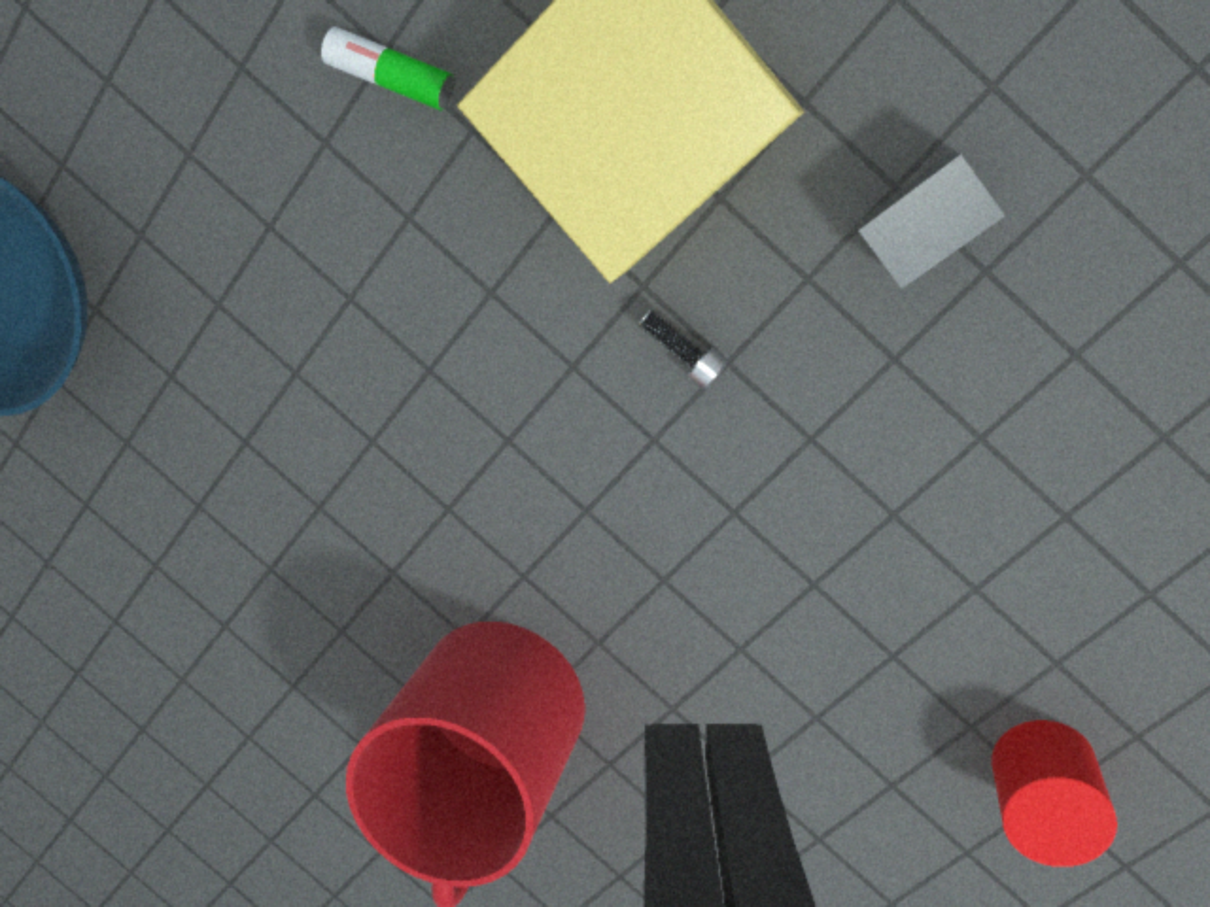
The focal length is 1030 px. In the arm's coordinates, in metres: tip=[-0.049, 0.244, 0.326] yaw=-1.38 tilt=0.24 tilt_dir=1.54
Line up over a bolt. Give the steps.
Bolt: at (685, 350)
Spot straight below the gripper: (820, 282)
Offset right in the image ≈ -0.050 m
Offset up in the image ≈ -0.026 m
Image right, in the arm's axes = (cos(yaw), sin(yaw)) = (cos(-1.38), sin(-1.38)) = (0.190, -0.982)
Image up, in the arm's axes = (-sin(yaw), cos(yaw)) = (0.982, 0.190)
Move = offset right * image right + offset up * image up = -0.050 * (0.190, -0.982) + (-0.026) * (0.982, 0.190) = (-0.035, 0.044) m
New position = tip + move = (-0.049, 0.244) + (-0.035, 0.044) = (-0.084, 0.288) m
Length of the move = sqrt((-0.035)^2 + 0.044^2) = 0.056 m
Lined up to begin with (within 0.02 m)? 0.056 >= 0.02, so no
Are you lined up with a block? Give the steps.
Block: at (929, 220)
Spot straight below the gripper: (820, 282)
Offset right in the image ≈ 0.035 m
Offset up in the image ≈ 0.027 m
Image right, in the arm's axes = (cos(yaw), sin(yaw)) = (cos(-1.38), sin(-1.38)) = (0.190, -0.982)
Image up, in the arm's axes = (-sin(yaw), cos(yaw)) = (0.982, 0.190)
Move = offset right * image right + offset up * image up = 0.035 * (0.190, -0.982) + 0.027 * (0.982, 0.190) = (0.033, -0.029) m
New position = tip + move = (-0.049, 0.244) + (0.033, -0.029) = (-0.016, 0.215) m
Length of the move = sqrt(0.033^2 + (-0.029)^2) = 0.044 m
Lined up (within 0.02 m)? 0.044 >= 0.02, so no
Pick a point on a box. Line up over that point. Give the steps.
Box: at (628, 118)
Spot straight below the gripper: (820, 282)
Offset right in the image ≈ -0.067 m
Offset up in the image ≈ 0.060 m
Image right, in the arm's axes = (cos(yaw), sin(yaw)) = (cos(-1.38), sin(-1.38)) = (0.190, -0.982)
Image up, in the arm's axes = (-sin(yaw), cos(yaw)) = (0.982, 0.190)
Move = offset right * image right + offset up * image up = -0.067 * (0.190, -0.982) + 0.060 * (0.982, 0.190) = (0.046, 0.077) m
New position = tip + move = (-0.049, 0.244) + (0.046, 0.077) = (-0.003, 0.321) m
Length of the move = sqrt(0.046^2 + 0.077^2) = 0.090 m
Lined up to begin with (within 0.02 m)? 0.090 >= 0.02, so no
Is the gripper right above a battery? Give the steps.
Battery: at (388, 68)
Spot straight below the gripper: (820, 282)
Offset right in the image ≈ -0.164 m
Offset up in the image ≈ 0.079 m
Image right, in the arm's axes = (cos(yaw), sin(yaw)) = (cos(-1.38), sin(-1.38)) = (0.190, -0.982)
Image up, in the arm's axes = (-sin(yaw), cos(yaw)) = (0.982, 0.190)
Move = offset right * image right + offset up * image up = -0.164 * (0.190, -0.982) + 0.079 * (0.982, 0.190) = (0.046, 0.176) m
New position = tip + move = (-0.049, 0.244) + (0.046, 0.176) = (-0.003, 0.420) m
Length of the move = sqrt(0.046^2 + 0.176^2) = 0.182 m
Lined up (within 0.02 m)? 0.182 >= 0.02, so no
